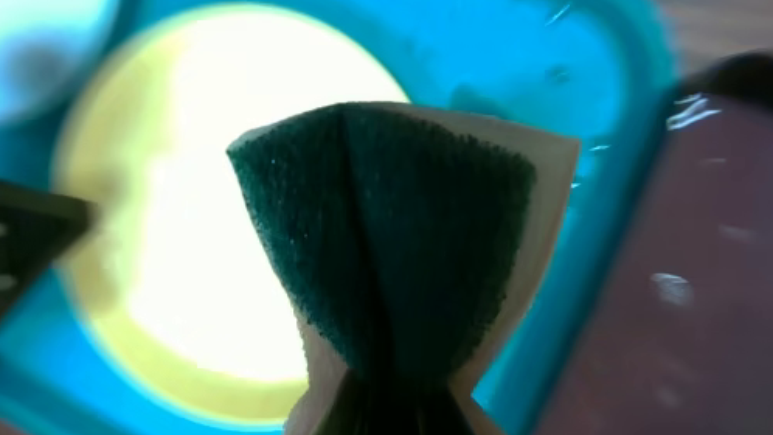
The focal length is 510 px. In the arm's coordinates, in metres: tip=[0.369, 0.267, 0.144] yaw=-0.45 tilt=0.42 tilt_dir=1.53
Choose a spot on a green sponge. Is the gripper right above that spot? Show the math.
Green sponge: pixel (387, 199)
Where the gripper would land: (445, 262)
Gap right in the picture ≈ 0.002 m
Gap up in the picture ≈ 0.035 m
Picture right, in the arm's axes = (cos(yaw), sin(yaw)) = (cos(-0.45), sin(-0.45)) = (0.900, -0.435)
Picture up, in the arm's axes = (-sin(yaw), cos(yaw)) = (0.435, 0.900)
Move = gap right · picture right + gap up · picture up = 0.002 · (0.900, -0.435) + 0.035 · (0.435, 0.900) = (0.017, 0.031) m
Goal = tip + move = (0.369, 0.267) + (0.017, 0.031) = (0.386, 0.298) m
Distance to move = √(0.017² + 0.031²) = 0.035 m
Lined up (within 0.02 m)? 0.035 ≥ 0.02, so no
